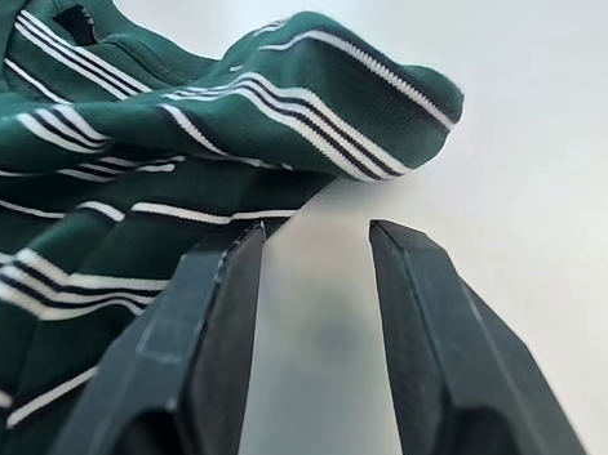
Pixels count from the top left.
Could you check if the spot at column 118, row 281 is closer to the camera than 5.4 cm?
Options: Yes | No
No
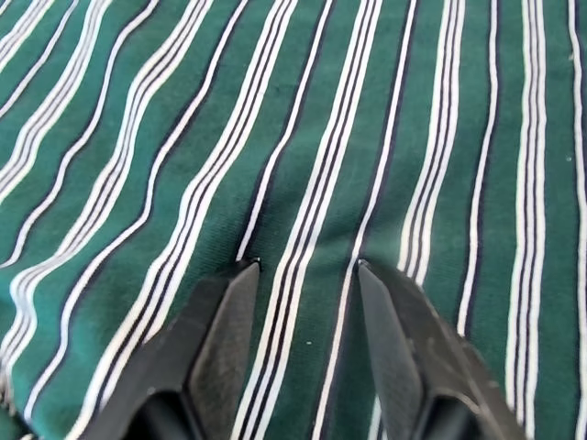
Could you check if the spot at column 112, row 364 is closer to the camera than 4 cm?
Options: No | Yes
No
